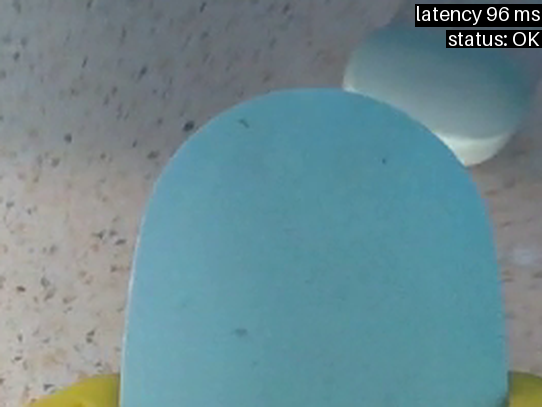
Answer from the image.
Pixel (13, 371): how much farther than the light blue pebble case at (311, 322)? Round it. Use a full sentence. Depth-wise, pixel (13, 371) exceeds the light blue pebble case at (311, 322) by 15 cm.
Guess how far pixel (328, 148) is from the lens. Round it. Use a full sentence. Pixel (328, 148) is at a depth of 9 cm.
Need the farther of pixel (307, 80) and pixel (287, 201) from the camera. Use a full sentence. Seen from the camera, of pixel (307, 80) and pixel (287, 201) the further one is pixel (307, 80).
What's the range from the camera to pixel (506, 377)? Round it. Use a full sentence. The estimated depth of pixel (506, 377) from the camera is 9 cm.
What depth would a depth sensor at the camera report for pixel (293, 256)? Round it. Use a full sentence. The camera sees pixel (293, 256) at a depth of 8 cm.
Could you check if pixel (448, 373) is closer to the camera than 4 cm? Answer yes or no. No
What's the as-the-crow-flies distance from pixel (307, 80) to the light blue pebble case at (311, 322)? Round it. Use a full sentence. The distance from pixel (307, 80) to the light blue pebble case at (311, 322) is 21 cm.
